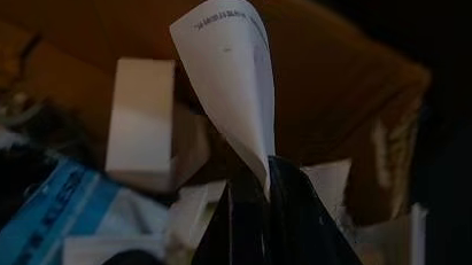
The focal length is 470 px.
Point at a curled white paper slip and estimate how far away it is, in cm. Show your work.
Pixel: (219, 39)
Endpoints: (205, 2), (269, 154)
Size in pixels = √((269 - 205)² + (154 - 2)²) = 165 px
True size ≈ 3.6 cm
Distance = focal length · true size / size in pixels = 470 · 3.6 / 165 = 10.3 cm
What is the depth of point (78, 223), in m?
0.318
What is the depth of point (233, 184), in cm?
8.6
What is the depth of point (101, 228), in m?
0.321
